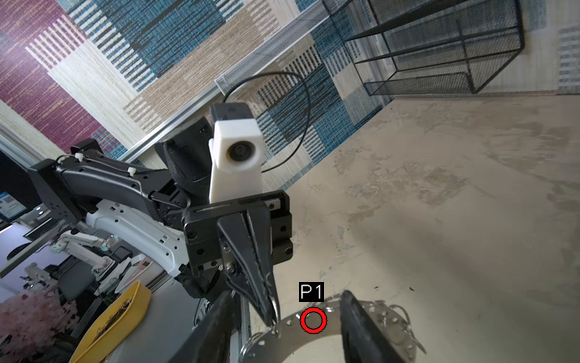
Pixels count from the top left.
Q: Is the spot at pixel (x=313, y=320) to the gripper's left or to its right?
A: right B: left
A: A: right
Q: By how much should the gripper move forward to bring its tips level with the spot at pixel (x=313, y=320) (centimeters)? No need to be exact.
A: 1 centimetre
